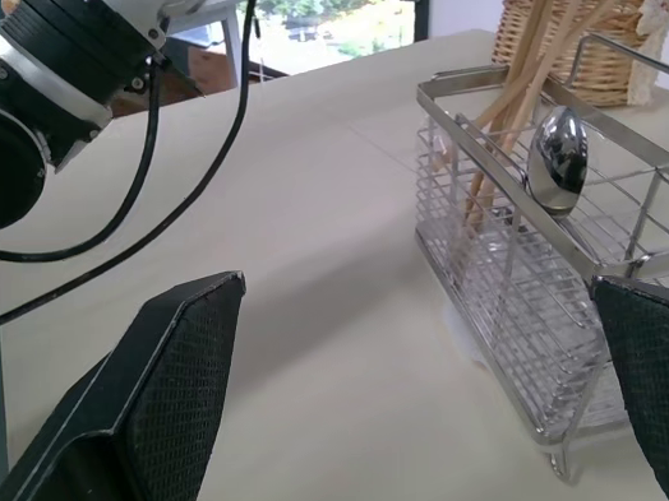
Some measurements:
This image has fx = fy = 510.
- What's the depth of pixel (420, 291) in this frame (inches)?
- That's 14.8 inches.
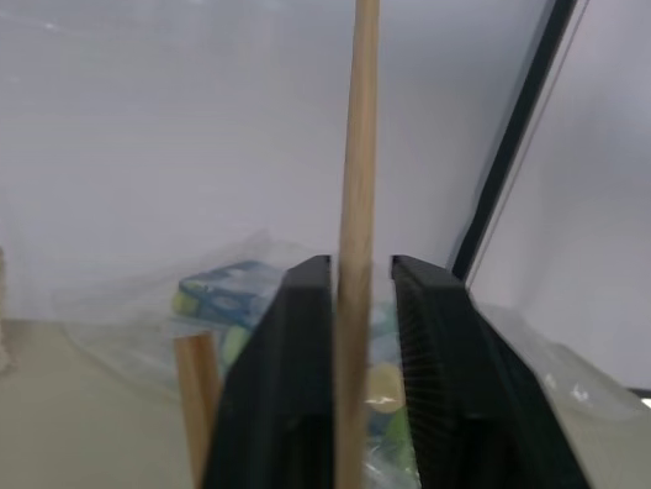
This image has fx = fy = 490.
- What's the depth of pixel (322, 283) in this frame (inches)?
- That's 3.2 inches.
